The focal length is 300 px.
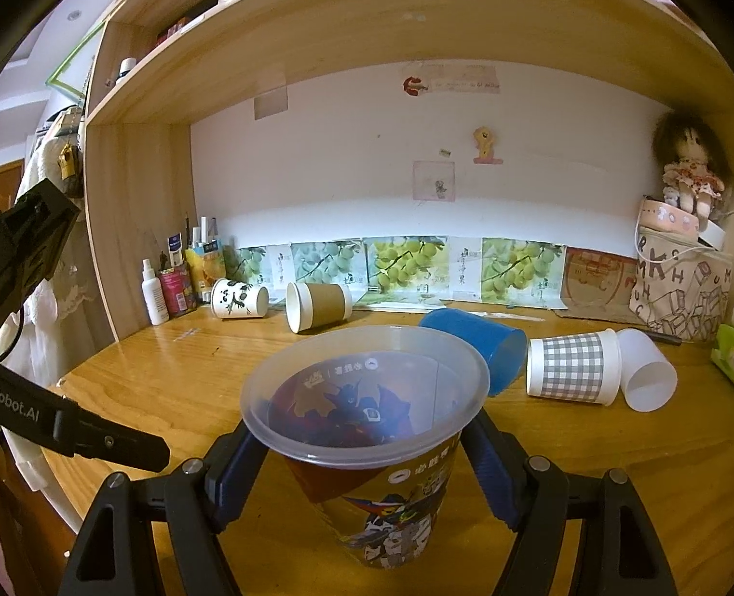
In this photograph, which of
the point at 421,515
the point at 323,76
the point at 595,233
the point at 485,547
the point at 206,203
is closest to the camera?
the point at 421,515

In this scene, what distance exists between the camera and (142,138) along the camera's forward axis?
0.433 m

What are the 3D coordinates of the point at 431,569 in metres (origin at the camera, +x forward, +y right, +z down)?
(0.106, 0.035, 0.143)

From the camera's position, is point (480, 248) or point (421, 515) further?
point (480, 248)

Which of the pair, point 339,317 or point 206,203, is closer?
point 339,317

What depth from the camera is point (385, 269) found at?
54.5cm

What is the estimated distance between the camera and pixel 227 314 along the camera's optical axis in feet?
1.516

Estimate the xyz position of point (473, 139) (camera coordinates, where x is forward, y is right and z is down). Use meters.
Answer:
(0.424, 0.175, -0.269)

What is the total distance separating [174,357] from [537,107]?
27.44 inches

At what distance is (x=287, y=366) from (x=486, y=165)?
464 millimetres

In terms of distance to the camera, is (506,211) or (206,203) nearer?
(506,211)

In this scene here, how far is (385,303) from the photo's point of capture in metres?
0.485

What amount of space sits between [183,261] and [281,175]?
0.266m

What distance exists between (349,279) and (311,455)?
1.675 ft

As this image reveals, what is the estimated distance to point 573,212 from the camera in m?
0.406

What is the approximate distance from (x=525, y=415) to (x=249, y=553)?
0.236 m

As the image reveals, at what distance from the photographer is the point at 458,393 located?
9.9 cm

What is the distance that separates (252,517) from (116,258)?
0.544m

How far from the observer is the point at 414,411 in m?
0.113

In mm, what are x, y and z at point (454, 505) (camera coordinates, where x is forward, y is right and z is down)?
(147, 55, 128)

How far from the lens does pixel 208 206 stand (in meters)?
0.613

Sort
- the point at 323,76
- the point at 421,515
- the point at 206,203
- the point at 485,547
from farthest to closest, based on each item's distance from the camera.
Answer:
the point at 206,203 > the point at 323,76 > the point at 485,547 > the point at 421,515

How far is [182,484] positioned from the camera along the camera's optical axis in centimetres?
5.7
